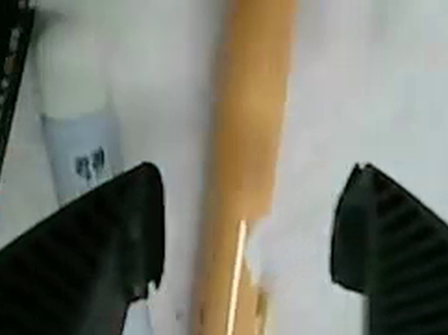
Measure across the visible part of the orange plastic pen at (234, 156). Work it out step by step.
Actual span ≈ 1.2 cm
Edge pixels: (210, 154), (276, 161)
Apparent span = √((276 − 210)² + (161 − 154)²) = 66 px
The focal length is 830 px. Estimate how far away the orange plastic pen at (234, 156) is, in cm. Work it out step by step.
Depth = focal length × actual span ÷ apparent span = 830 × 1.2 ÷ 66 = 15.1 cm
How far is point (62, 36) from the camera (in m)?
0.141
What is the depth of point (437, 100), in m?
0.153
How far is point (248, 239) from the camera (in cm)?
15.5
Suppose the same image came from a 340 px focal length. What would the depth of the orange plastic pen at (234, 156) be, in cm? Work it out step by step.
Depth = focal length × actual span ÷ apparent span = 340 × 1.2 ÷ 66 = 6.2 cm
